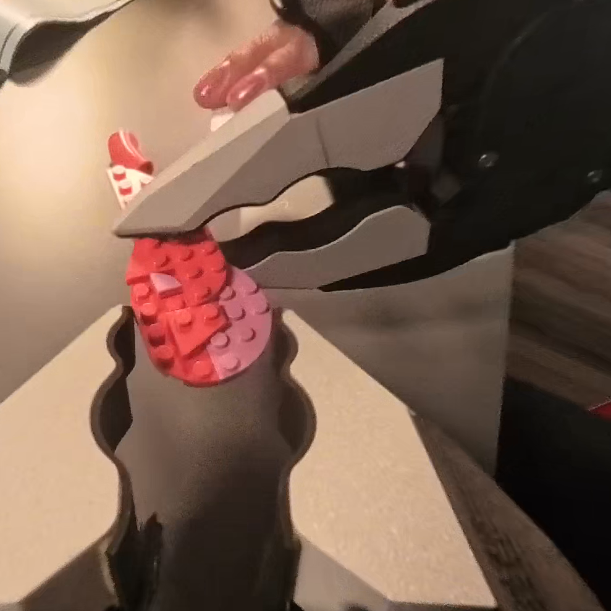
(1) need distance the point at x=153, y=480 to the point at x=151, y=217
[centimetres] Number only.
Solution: 9.0
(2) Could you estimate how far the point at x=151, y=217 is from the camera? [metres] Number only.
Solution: 0.150
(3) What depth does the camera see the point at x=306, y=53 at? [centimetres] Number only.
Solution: 16.0
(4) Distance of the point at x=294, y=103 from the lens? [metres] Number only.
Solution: 0.138
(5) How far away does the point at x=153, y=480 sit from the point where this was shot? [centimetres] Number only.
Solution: 16.3
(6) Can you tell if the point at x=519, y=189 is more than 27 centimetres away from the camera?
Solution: no
